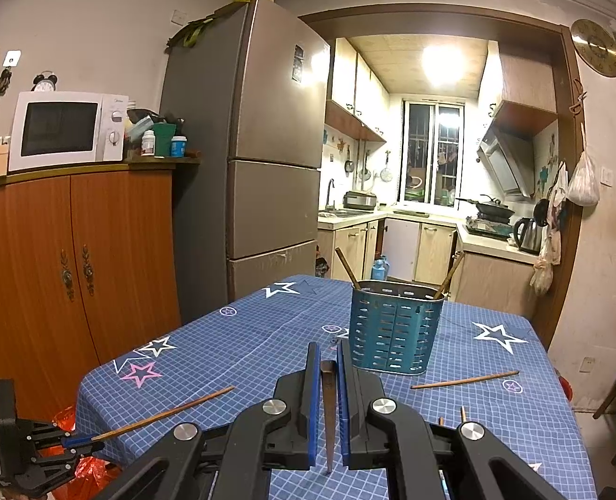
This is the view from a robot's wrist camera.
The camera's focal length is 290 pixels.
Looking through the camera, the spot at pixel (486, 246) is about 55.2 inches away.
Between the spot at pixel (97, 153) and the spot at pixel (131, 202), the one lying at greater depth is the spot at pixel (131, 202).
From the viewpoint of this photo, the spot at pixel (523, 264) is 50.8 inches away.
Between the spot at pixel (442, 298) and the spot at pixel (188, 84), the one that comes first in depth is the spot at pixel (442, 298).
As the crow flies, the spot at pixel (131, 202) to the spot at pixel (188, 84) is 23.2 inches.
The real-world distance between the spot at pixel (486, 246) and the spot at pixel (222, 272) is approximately 53.8 inches.
